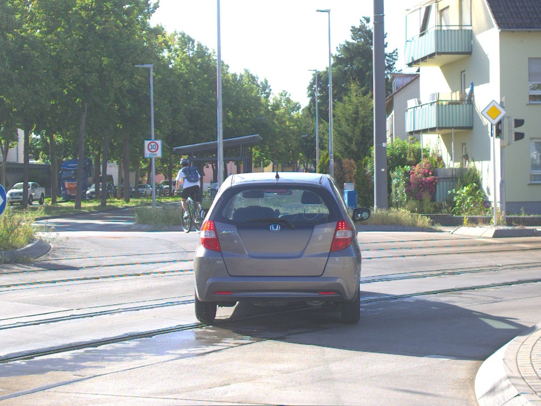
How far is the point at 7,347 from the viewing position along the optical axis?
401 inches

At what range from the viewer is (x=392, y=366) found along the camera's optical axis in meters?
9.32

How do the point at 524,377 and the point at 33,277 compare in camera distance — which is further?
the point at 33,277

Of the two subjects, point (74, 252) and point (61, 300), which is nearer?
point (61, 300)

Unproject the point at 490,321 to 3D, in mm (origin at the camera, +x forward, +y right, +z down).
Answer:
(12128, 2292, 1229)

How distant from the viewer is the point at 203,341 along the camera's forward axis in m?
10.7

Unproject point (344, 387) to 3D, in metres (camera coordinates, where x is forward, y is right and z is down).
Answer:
(8.51, 0.54, 1.34)

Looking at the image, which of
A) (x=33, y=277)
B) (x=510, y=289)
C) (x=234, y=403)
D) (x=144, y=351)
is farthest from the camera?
(x=33, y=277)

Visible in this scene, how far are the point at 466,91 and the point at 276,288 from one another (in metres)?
35.5

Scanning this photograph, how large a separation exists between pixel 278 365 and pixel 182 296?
5114 millimetres

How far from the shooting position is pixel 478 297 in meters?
14.0

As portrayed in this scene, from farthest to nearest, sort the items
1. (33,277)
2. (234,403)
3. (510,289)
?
(33,277) > (510,289) > (234,403)

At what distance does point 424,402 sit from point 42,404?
2606 mm

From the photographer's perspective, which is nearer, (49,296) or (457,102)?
(49,296)

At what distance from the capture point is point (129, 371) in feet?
30.0

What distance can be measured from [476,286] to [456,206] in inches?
965

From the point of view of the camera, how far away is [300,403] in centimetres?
794

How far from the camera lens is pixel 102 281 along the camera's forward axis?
53.0 ft

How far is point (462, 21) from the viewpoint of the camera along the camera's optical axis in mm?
45593

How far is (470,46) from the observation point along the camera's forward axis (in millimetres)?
42798

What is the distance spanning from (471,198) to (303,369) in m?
28.8

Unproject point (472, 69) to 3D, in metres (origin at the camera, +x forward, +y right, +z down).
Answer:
(44.24, 7.70, -5.07)

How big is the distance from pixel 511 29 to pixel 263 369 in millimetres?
31853
